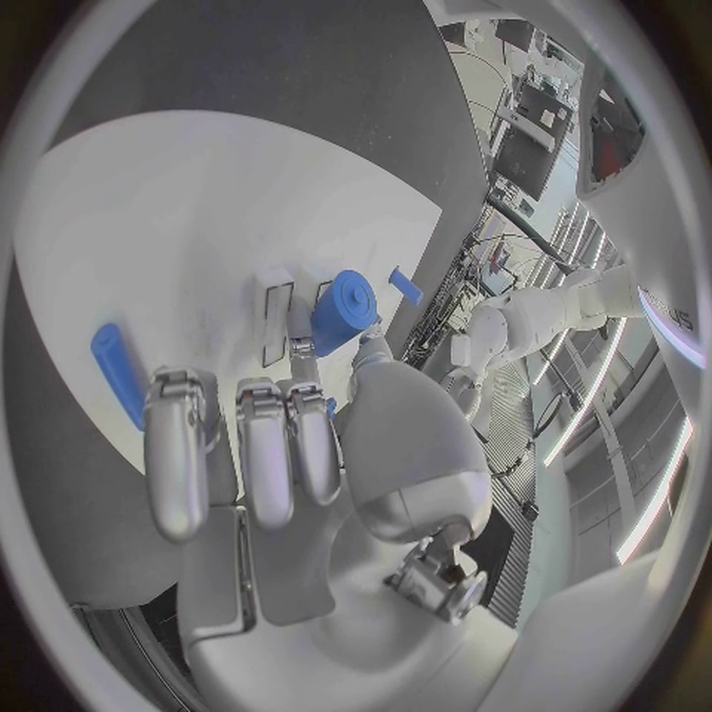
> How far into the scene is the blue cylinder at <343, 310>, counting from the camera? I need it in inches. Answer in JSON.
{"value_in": 4.5}
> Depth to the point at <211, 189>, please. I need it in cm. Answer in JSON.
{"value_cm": 6.0}
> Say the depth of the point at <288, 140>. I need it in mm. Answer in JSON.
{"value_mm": 71}
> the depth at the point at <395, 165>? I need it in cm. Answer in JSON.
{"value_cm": 13.6}
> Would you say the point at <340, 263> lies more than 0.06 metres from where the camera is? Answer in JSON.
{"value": true}
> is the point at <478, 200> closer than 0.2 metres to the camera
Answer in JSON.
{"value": false}
